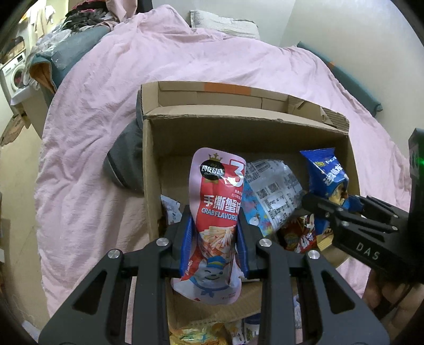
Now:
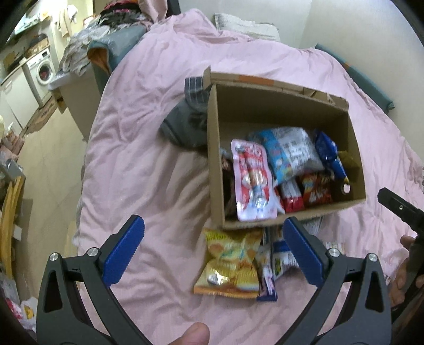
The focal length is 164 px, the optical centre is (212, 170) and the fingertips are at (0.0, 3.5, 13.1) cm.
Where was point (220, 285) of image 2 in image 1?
out of view
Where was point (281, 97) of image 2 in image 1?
[256, 123]
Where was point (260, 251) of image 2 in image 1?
[229, 320]
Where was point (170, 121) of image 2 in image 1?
[113, 156]
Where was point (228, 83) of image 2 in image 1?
[177, 110]
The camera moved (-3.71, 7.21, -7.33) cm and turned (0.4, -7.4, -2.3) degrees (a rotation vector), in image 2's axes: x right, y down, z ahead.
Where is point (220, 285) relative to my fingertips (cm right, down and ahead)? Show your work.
Match in image 1: out of view, so can't triangulate
Depth ~ 15.9 cm
Right of the camera ~ 1.0 cm
Down from the camera ~ 13.7 cm
From the fingertips = (right, down, depth) - fingertips = (1.0, 13.7, 15.9) - (0.0, 3.5, 13.1) = (1.0, 10.2, 2.8) cm
Between the fingers? no
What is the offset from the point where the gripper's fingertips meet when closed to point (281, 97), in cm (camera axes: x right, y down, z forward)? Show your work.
Match in image 1: (256, 123)
Lens distortion: too large to triangulate
Depth ~ 21.9 cm
Right of the camera ~ 10.6 cm
Down from the camera ~ -11.3 cm
From the fingertips = (right, down, depth) - fingertips = (10.6, -11.3, 21.9) - (0.0, 3.5, 13.1) = (10.6, -14.8, 8.8) cm
Between the fingers? no
